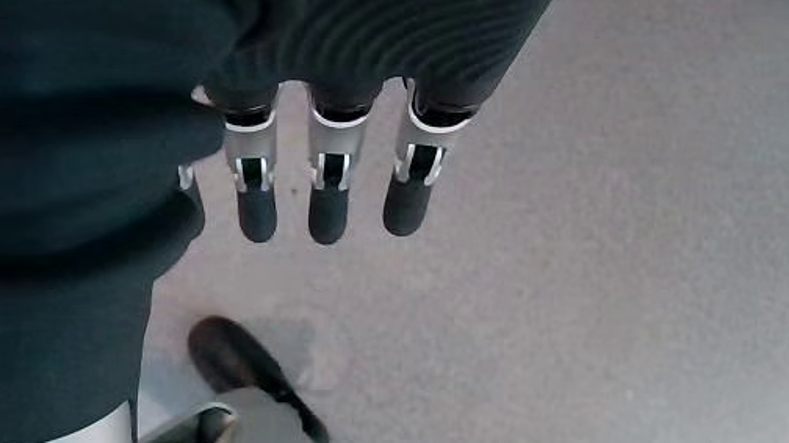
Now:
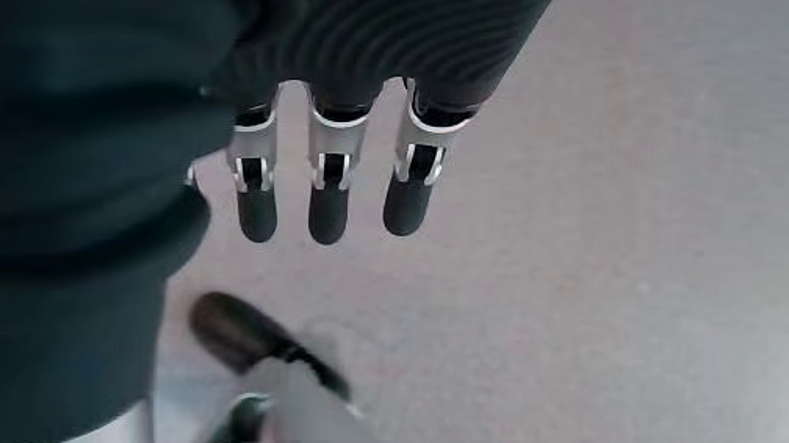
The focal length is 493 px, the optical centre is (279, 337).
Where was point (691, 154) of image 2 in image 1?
[698, 275]
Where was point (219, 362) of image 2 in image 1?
[206, 385]
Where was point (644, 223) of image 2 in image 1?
[640, 332]
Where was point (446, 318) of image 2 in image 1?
[435, 386]
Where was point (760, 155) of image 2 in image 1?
[763, 290]
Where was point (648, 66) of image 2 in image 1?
[676, 182]
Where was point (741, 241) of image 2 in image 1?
[728, 369]
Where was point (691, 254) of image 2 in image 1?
[678, 371]
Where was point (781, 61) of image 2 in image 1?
out of view
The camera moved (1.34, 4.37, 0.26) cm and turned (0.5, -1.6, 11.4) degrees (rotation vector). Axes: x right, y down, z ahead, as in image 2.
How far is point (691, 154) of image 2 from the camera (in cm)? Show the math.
In image 1: (698, 275)
Lens distortion: small
Without the rotation = (698, 275) rotated by (-0.5, 1.6, -11.4) degrees = (701, 193)
Shift in y = 193 - 154 = 39 px
Pixels from centre = 193 - 337 = -144 px
Depth = (focal length · move down - pixels from centre · move ahead) / shift = (493 · 4.37 - (-144) · 0.26) / 39 = (2154.41 - (-37.44)) / 39 = 2191.85 / 39 = 56.2 cm
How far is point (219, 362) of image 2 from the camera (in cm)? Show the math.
In image 1: (206, 385)
Lens distortion: small
Without the rotation = (206, 385) rotated by (-0.5, 1.6, -11.4) degrees = (231, 401)
Shift in y = 401 - 362 = 39 px
Pixels from centre = 401 - 337 = 64 px
Depth = (focal length · move down - pixels from centre · move ahead) / shift = (493 · 4.37 - 64 · 0.26) / 39 = (2154.41 - 16.64) / 39 = 2137.77 / 39 = 54.8 cm
